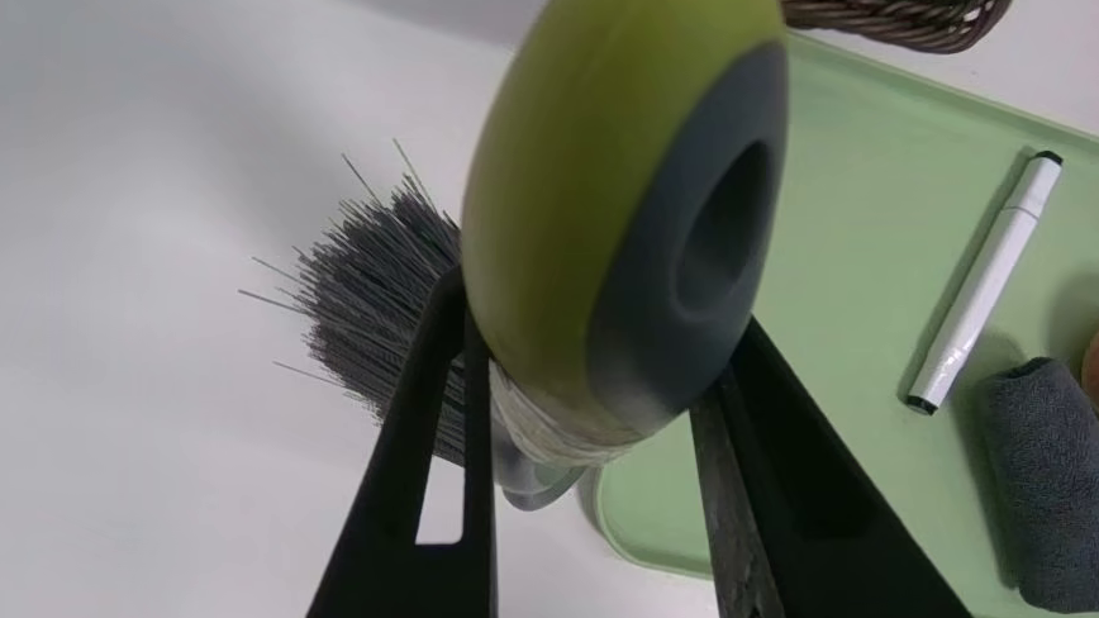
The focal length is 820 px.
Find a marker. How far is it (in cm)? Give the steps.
Location: (1021, 213)
Opposite edges: (918, 410), (1051, 153)
Size in pixels = sqrt((1051 - 918)**2 + (410 - 153)**2) = 289 px
Real size ~ 15.4 cm
Distance from the camera = focal length * real size / size in pixels = 820 * 15.4 / 289 = 43.7 cm
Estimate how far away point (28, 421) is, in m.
0.352
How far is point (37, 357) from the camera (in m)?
0.353
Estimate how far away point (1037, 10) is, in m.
0.448
